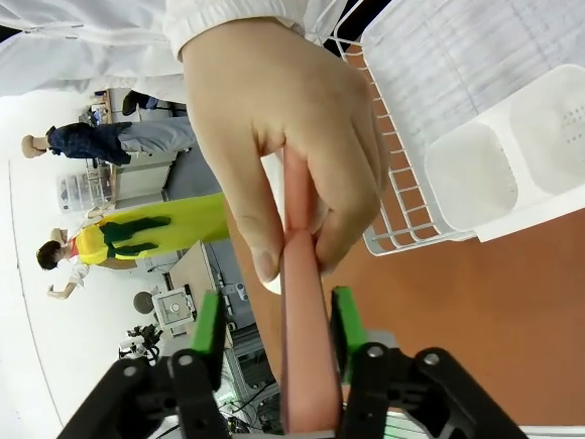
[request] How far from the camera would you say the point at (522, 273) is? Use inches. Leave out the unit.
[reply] 14
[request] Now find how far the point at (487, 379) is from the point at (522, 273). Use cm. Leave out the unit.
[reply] 16
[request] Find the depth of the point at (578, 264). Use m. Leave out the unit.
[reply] 0.29
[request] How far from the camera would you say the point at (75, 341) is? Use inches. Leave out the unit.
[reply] 179
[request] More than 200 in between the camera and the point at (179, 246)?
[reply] No
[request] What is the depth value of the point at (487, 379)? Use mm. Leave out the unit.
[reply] 409
